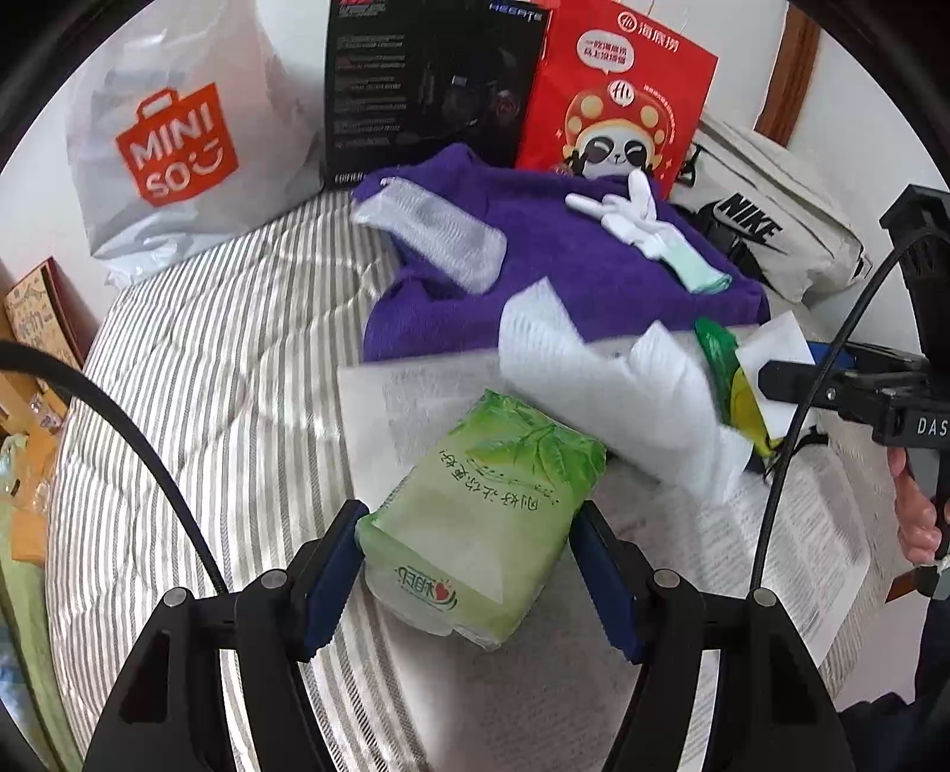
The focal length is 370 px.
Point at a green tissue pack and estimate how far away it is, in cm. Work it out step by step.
Pixel: (484, 523)
Opposite edges: (404, 478), (555, 562)
Span in pixels = √((555 - 404)² + (562 - 478)²) = 173 px
True span ≈ 4.8 cm
Depth = focal length × true span / span in pixels = 370 × 4.8 / 173 = 10.3 cm
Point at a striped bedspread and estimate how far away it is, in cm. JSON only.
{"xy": [196, 380], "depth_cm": 17.6}
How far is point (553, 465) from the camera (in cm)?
11.0
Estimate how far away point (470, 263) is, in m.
0.232
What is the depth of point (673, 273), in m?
0.297
